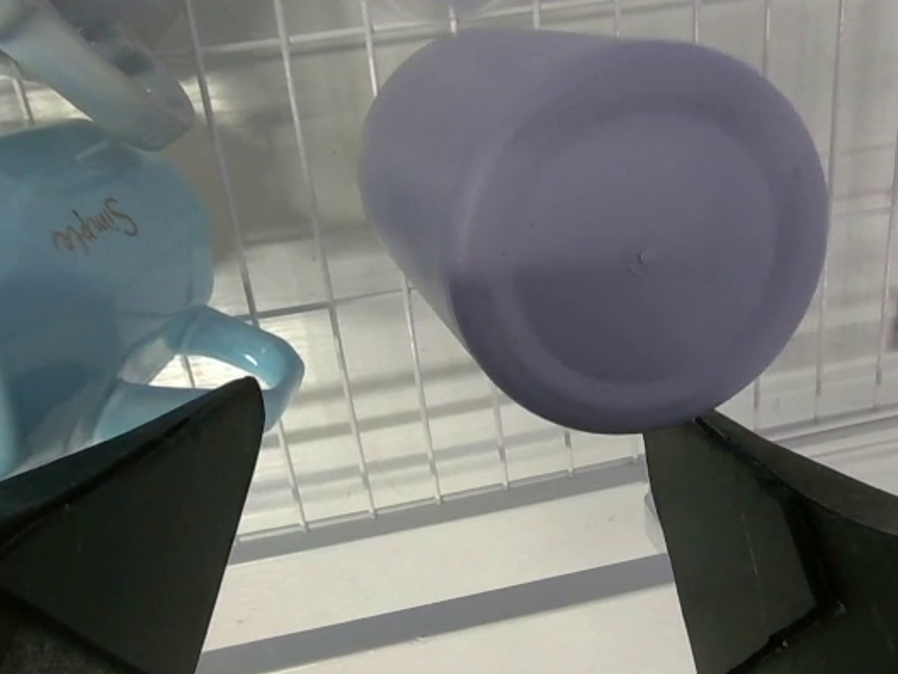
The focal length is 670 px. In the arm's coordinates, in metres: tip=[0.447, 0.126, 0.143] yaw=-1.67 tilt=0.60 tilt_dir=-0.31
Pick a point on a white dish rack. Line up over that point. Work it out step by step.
White dish rack: pixel (419, 509)
Spot straight below the gripper: (418, 268)
Error right in the picture ≈ -0.004 m
Error up in the picture ≈ -0.115 m
Picture right, in the arm's axes = (cos(yaw), sin(yaw)) = (cos(-1.67), sin(-1.67)) = (-0.099, -0.995)
Picture up, in the arm's axes = (-sin(yaw), cos(yaw)) = (0.995, -0.099)
Move = error right × picture right + error up × picture up = -0.004 × (-0.099, -0.995) + (-0.115) × (0.995, -0.099) = (-0.114, 0.015) m
Target = tip + move = (0.447, 0.126) + (-0.114, 0.015) = (0.333, 0.141) m
Distance to move = √((-0.114)² + 0.015²) = 0.115 m
Lined up already (within 0.02 m)? 0.115 ≥ 0.02, so no
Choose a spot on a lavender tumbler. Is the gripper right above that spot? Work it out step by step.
Lavender tumbler: pixel (604, 208)
Spot straight below the gripper: (418, 268)
Error right in the picture ≈ 0.018 m
Error up in the picture ≈ 0.048 m
Picture right, in the arm's axes = (cos(yaw), sin(yaw)) = (cos(-1.67), sin(-1.67)) = (-0.099, -0.995)
Picture up, in the arm's axes = (-sin(yaw), cos(yaw)) = (0.995, -0.099)
Move = error right × picture right + error up × picture up = 0.018 × (-0.099, -0.995) + 0.048 × (0.995, -0.099) = (0.046, -0.023) m
Target = tip + move = (0.447, 0.126) + (0.046, -0.023) = (0.493, 0.103) m
Distance to move = √(0.046² + (-0.023)²) = 0.051 m
Lined up (within 0.02 m)? 0.051 ≥ 0.02, so no
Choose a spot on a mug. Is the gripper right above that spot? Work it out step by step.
Mug: pixel (63, 257)
Spot straight below the gripper: (418, 268)
Error right in the picture ≈ -0.074 m
Error up in the picture ≈ 0.035 m
Picture right, in the arm's axes = (cos(yaw), sin(yaw)) = (cos(-1.67), sin(-1.67)) = (-0.099, -0.995)
Picture up, in the arm's axes = (-sin(yaw), cos(yaw)) = (0.995, -0.099)
Move = error right × picture right + error up × picture up = -0.074 × (-0.099, -0.995) + 0.035 × (0.995, -0.099) = (0.042, 0.070) m
Target = tip + move = (0.447, 0.126) + (0.042, 0.070) = (0.489, 0.196) m
Distance to move = √(0.042² + 0.070²) = 0.082 m
Lined up (within 0.02 m)? 0.082 ≥ 0.02, so no
